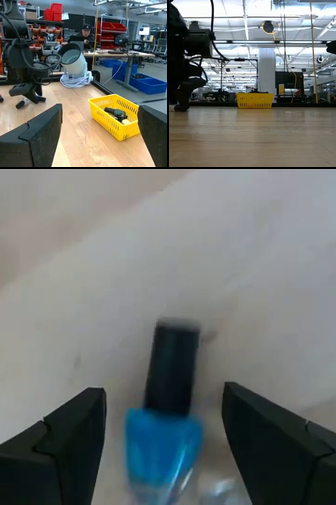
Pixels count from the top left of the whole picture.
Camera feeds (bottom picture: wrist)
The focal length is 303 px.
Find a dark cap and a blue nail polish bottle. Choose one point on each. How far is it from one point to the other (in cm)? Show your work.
Dark cap: pixel (172, 364), depth ≈ 10.3 cm
Blue nail polish bottle: pixel (161, 440), depth ≈ 9.8 cm
Gap across the image ≈ 2.5 cm
Depth gap = 10.3 − 9.8 = 0.5 cm
Total distance = √(gap across the image² + depth gap²) = √(2.5² + 0.5²) = 2.5 cm
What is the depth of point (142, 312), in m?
0.11
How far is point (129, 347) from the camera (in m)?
0.11
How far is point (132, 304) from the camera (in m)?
0.11
